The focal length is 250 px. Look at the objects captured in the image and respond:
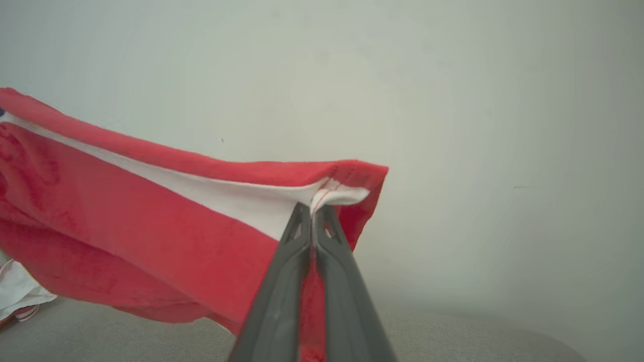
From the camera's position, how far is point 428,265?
53.8 cm

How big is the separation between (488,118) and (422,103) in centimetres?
11.3

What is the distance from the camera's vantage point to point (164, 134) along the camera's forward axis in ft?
1.963

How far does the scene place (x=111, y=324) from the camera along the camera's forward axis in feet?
1.238

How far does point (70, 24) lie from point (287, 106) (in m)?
0.586

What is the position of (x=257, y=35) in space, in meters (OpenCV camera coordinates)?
(-0.124, -0.311, 0.455)

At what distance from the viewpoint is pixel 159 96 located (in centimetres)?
56.1

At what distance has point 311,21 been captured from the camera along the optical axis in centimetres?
42.4

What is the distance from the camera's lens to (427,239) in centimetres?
51.8

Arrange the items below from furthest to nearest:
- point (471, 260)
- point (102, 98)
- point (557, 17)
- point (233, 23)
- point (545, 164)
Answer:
point (102, 98)
point (471, 260)
point (233, 23)
point (545, 164)
point (557, 17)

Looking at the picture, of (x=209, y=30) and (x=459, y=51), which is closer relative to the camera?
(x=459, y=51)

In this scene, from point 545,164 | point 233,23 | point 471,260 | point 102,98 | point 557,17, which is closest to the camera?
point 557,17

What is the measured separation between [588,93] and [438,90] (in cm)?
22.3

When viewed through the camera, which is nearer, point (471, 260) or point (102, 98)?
point (471, 260)

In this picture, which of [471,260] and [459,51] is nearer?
[459,51]

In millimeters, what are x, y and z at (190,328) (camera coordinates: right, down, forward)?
(-208, 202, 375)

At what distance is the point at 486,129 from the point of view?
0.418 m

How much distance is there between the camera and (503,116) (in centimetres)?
40.3

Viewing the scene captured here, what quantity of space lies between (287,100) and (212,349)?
0.449 metres

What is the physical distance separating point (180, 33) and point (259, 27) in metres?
0.183

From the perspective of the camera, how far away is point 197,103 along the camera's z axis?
544 mm

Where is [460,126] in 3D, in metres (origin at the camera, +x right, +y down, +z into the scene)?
(0.241, -0.129, 0.427)

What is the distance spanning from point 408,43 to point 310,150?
0.257 meters
